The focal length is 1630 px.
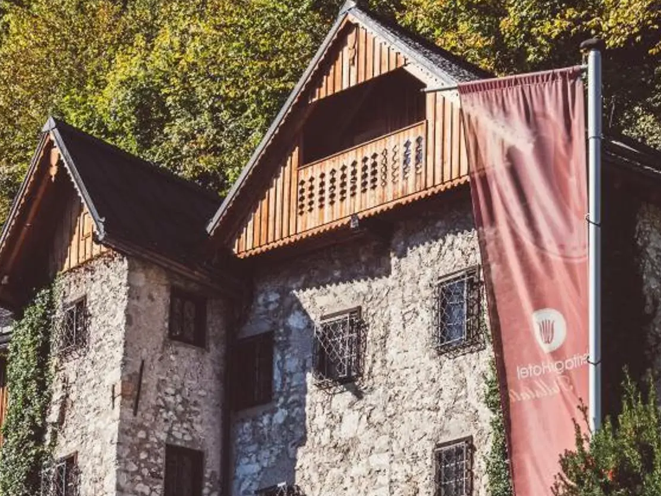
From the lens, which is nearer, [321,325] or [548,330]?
[548,330]

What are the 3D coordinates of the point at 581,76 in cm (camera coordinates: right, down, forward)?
(293, -200, 1883)

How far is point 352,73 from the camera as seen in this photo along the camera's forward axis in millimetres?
27270

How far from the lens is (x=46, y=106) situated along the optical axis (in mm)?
47692

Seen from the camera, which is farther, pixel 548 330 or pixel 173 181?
pixel 173 181

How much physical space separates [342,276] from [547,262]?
9.47 m

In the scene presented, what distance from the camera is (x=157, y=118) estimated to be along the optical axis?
4370cm

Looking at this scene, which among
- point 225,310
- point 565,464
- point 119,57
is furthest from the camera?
point 119,57

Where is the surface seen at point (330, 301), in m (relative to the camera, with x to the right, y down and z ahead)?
(0.00, 0.89, 27.51)

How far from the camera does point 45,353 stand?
1174 inches

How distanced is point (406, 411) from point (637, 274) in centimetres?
439

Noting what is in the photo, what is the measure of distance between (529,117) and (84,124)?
2836cm

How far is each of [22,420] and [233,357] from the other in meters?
3.96

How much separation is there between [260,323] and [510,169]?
10616mm

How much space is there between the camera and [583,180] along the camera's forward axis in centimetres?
1846

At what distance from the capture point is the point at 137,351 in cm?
2783

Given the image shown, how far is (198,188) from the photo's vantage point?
32.1 m

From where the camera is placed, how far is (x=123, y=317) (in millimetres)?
28005

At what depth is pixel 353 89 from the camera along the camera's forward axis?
91.1 feet

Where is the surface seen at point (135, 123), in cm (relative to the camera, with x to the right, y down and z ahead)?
(-513, -330, 4362)

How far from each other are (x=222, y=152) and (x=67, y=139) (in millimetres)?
10559

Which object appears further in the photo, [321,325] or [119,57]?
[119,57]

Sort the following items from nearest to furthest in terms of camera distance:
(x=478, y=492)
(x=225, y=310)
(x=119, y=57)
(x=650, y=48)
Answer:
1. (x=478, y=492)
2. (x=225, y=310)
3. (x=650, y=48)
4. (x=119, y=57)
